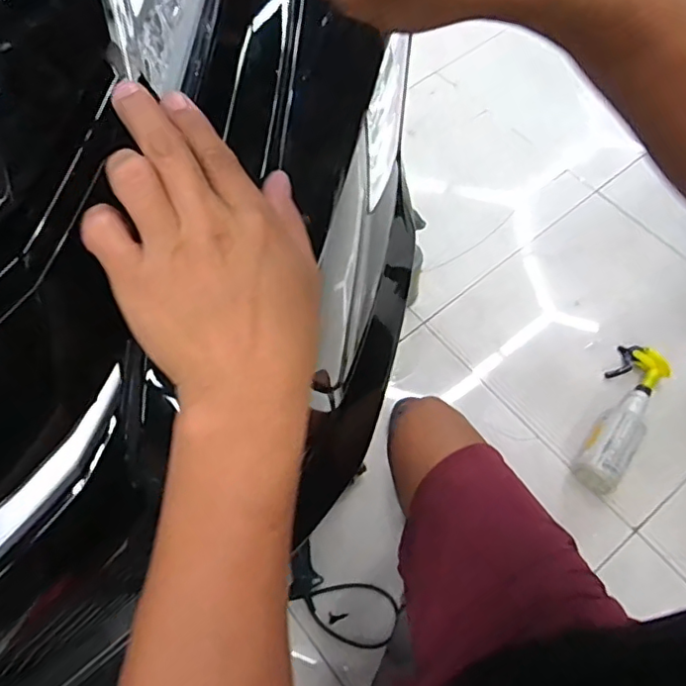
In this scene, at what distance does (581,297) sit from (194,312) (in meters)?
1.356

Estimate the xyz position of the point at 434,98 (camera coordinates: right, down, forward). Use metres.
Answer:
(0.228, -0.613, 1.455)

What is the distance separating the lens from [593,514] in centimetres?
113.7

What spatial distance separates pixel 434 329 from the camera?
1.302 metres

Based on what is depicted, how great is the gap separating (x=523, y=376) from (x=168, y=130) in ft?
3.539

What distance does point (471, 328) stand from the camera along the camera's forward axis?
50.99 inches

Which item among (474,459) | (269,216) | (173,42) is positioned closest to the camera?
(269,216)

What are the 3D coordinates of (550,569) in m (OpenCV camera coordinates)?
(0.217, 0.236, 0.598)

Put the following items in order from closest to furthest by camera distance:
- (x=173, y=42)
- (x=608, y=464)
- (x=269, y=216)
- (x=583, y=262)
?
(x=269, y=216) → (x=173, y=42) → (x=608, y=464) → (x=583, y=262)

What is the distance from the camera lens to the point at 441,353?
1282mm

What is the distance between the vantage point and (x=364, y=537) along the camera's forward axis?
1101 millimetres

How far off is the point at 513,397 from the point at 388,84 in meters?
0.786

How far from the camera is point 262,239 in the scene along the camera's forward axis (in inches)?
10.32

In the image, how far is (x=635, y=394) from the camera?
3.869 feet

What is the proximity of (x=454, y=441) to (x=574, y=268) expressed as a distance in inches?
35.06

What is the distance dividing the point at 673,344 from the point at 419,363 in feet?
2.006

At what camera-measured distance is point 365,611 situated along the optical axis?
1.061m

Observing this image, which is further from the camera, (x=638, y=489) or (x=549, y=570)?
(x=638, y=489)

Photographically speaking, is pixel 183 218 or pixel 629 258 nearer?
pixel 183 218

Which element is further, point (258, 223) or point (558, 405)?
point (558, 405)

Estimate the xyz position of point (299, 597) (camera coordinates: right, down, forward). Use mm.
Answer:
(-80, 470, 1060)

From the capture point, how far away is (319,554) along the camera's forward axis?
1092 mm

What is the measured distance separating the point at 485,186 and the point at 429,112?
0.802ft
